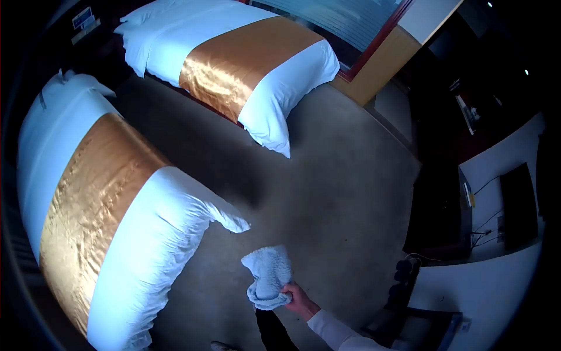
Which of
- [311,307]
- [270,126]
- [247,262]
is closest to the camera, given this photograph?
[311,307]

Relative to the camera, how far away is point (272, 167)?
120.5cm

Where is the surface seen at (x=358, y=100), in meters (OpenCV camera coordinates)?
(0.898, -0.820, 1.705)

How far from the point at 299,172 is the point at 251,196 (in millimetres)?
382

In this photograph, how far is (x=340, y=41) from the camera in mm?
1713

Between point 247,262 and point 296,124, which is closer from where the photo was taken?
point 247,262

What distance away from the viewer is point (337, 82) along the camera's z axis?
1.632m

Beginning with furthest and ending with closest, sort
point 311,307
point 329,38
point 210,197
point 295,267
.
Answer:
point 329,38 → point 295,267 → point 210,197 → point 311,307

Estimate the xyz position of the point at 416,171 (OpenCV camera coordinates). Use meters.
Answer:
(1.787, -0.055, 1.783)

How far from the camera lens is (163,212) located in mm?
483

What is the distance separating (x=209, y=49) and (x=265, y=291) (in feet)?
3.826

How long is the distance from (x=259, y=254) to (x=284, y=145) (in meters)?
0.642

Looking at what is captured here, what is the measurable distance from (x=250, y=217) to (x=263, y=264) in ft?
1.910

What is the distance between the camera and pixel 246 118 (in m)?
0.880

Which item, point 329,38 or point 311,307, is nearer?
point 311,307

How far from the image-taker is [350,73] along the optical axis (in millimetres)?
1482

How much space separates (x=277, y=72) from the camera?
811 mm

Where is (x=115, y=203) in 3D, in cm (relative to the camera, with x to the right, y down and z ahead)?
(-54.4, 9.3, 42.4)

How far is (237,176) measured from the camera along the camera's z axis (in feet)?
3.699

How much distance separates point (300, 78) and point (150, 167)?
94.4cm

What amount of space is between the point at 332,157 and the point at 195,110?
111.2 centimetres

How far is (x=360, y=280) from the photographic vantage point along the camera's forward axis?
1121 mm

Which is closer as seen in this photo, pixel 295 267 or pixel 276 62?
pixel 276 62
